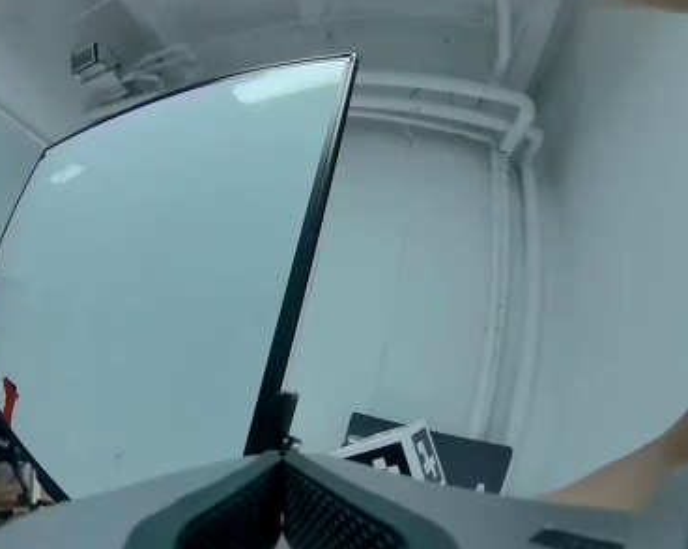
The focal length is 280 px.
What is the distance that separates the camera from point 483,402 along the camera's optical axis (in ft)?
4.106

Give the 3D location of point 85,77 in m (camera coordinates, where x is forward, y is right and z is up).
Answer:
(1.533, -2.033, 1.803)

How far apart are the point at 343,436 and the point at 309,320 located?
2.041ft

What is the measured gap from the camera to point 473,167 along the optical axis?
1764 mm

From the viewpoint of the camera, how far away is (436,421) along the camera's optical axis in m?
1.288

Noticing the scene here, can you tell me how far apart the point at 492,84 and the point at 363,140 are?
0.851m

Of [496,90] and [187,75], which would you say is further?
[187,75]

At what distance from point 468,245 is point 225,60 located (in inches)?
91.50

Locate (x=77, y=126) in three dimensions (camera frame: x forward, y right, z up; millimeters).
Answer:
(1641, -2173, 1403)

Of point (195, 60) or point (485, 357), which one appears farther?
point (195, 60)

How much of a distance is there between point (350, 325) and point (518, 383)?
0.894 m

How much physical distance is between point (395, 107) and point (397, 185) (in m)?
0.485

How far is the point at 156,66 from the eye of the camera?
1651 millimetres

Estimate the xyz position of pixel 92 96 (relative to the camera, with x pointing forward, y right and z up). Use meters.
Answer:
(1.709, -2.104, 1.724)

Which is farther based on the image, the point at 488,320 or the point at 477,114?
the point at 477,114

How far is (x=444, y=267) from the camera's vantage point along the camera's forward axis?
1.551 metres

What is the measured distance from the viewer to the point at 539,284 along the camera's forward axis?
1.445 m

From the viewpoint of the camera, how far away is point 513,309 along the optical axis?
144.7 cm

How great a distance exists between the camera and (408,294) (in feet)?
4.950

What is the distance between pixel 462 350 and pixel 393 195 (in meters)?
0.949

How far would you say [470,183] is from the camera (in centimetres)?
172.3
